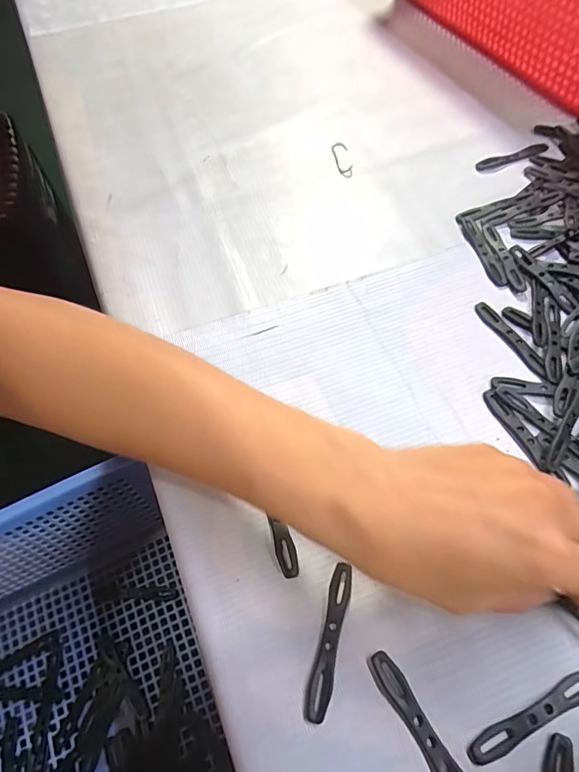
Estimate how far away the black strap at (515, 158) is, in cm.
40.2
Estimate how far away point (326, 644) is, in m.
0.224
